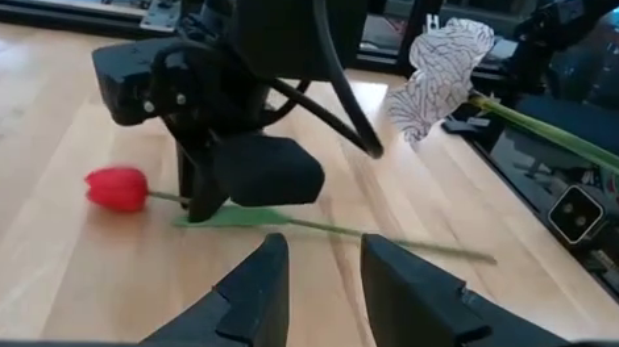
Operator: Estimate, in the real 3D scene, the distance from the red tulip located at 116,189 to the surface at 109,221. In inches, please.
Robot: Roughly 1.0 inches.
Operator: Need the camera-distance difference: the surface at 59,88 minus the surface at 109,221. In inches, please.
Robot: 6.2 inches behind.
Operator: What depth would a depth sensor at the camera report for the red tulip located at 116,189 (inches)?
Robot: It's roughly 12.3 inches from the lens.
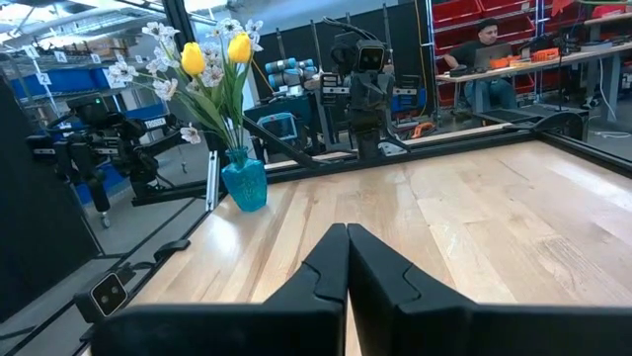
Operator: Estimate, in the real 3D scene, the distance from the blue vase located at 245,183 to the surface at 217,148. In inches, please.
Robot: Roughly 9.1 inches.
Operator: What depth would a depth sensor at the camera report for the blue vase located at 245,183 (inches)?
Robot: It's roughly 22.8 inches from the lens.
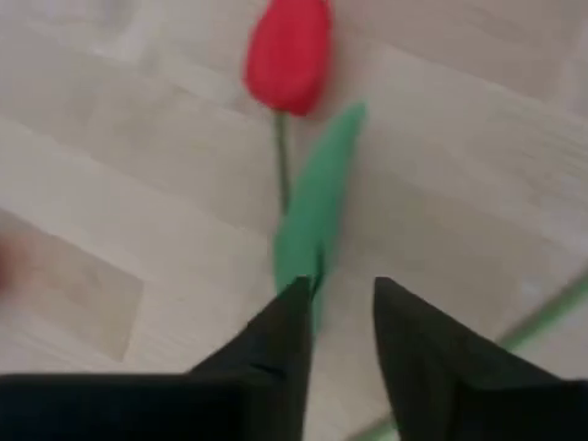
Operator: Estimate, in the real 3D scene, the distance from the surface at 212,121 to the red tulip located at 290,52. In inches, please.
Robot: Roughly 2.2 inches.
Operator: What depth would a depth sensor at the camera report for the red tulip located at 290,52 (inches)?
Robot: It's roughly 5.5 inches from the lens.
